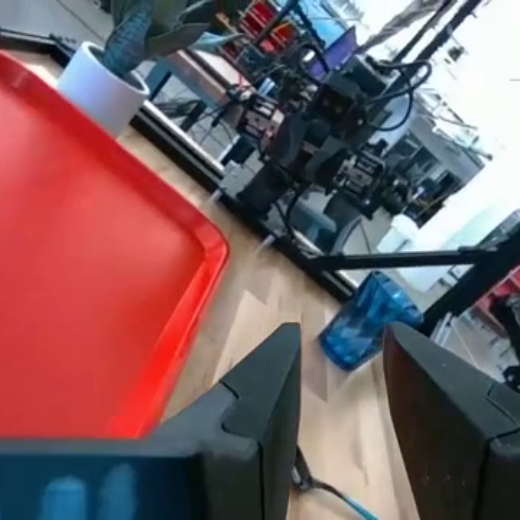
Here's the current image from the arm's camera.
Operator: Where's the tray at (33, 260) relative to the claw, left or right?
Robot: Confirmed: left.
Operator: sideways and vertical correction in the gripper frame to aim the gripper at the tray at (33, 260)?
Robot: Move 20.7 cm left and 5.7 cm down.
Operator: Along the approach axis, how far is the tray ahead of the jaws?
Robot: Approx. 21.9 cm.
